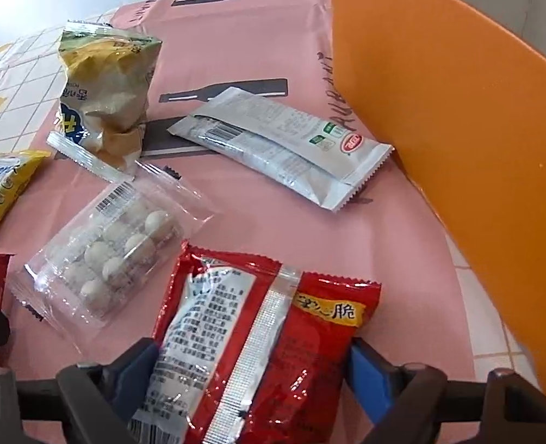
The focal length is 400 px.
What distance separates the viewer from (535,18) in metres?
0.284

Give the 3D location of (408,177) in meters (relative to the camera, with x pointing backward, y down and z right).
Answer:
(-0.232, -0.027, 0.080)

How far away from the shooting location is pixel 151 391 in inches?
4.57

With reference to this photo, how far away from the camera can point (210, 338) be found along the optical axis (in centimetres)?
12.7

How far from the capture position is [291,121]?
0.836ft

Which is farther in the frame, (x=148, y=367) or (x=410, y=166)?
(x=410, y=166)

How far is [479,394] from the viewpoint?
0.256 ft

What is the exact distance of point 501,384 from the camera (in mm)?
74

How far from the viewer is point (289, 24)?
365mm

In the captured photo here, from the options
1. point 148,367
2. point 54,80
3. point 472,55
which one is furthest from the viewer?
point 54,80

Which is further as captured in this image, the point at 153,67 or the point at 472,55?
the point at 153,67

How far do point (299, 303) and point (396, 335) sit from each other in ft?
0.223

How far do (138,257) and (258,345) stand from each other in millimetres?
103

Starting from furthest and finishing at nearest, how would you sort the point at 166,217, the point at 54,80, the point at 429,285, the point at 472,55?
the point at 54,80 > the point at 166,217 > the point at 429,285 > the point at 472,55

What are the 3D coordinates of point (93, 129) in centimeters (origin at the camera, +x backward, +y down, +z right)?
(-24.2, -6.2, -11.5)

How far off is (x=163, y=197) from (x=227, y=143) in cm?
5.1

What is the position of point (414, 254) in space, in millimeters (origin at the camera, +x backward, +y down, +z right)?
(-201, 16, 73)

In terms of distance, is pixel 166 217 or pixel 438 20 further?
pixel 166 217

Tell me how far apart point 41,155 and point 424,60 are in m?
0.261

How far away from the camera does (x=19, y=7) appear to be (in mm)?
1394

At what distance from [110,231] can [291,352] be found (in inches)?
5.17

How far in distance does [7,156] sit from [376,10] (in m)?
0.279

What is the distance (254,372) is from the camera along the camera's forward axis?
0.120 metres
